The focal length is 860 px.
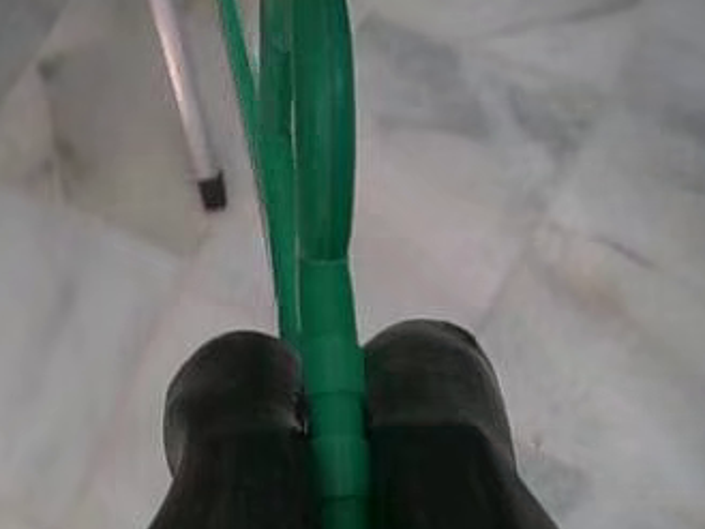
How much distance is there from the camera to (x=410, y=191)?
81.6cm

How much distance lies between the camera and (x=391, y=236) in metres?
0.795

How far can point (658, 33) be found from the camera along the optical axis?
2.898 ft

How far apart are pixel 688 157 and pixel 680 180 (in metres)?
0.028

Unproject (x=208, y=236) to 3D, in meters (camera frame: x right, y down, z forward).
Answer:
(-0.135, -0.025, 0.805)

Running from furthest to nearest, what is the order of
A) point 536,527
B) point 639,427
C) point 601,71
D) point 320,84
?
point 601,71 → point 639,427 → point 320,84 → point 536,527

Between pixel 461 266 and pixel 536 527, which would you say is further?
pixel 461 266

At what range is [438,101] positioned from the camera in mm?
858

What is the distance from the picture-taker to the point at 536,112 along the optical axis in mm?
848

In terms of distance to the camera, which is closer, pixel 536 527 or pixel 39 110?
pixel 536 527

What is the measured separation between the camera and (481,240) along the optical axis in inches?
31.05

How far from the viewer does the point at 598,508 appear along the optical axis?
67.7 cm

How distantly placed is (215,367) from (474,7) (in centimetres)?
87.0

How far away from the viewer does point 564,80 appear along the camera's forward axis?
2.831 ft

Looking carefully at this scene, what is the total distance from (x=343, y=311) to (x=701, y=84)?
850 millimetres

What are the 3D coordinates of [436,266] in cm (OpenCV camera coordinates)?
(7.2, 0.4, 77.9)

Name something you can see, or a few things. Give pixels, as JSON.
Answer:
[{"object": "green hanger", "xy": [307, 148]}]

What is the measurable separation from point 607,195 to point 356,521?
770 millimetres
